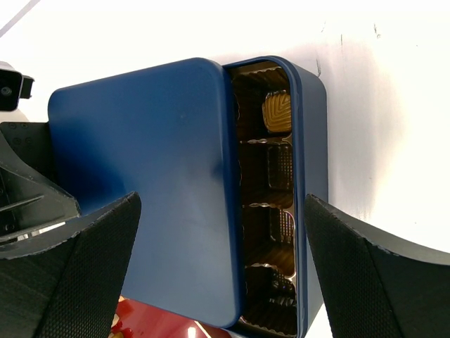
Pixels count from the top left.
(1) The distance from the gripper fingertips to the blue lid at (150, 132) is what?
Solution: 77 mm
